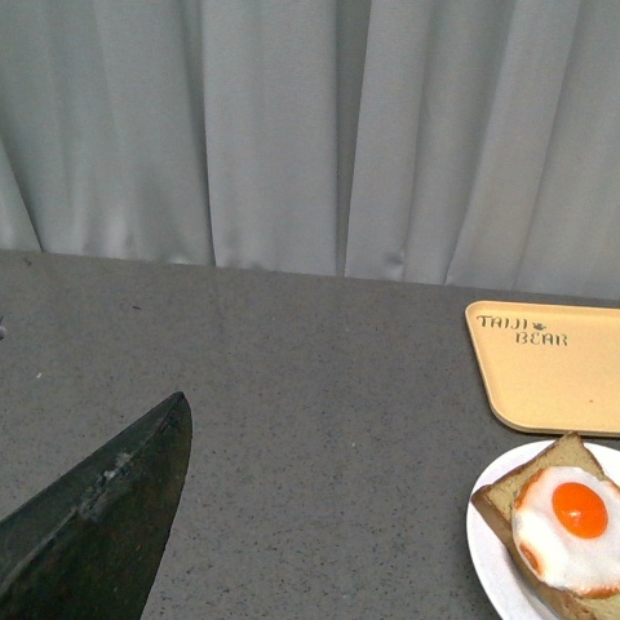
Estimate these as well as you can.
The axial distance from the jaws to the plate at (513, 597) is 12.2 cm.
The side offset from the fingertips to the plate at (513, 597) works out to 9.4 cm to the right.
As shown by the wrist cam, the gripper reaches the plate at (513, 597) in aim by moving down.
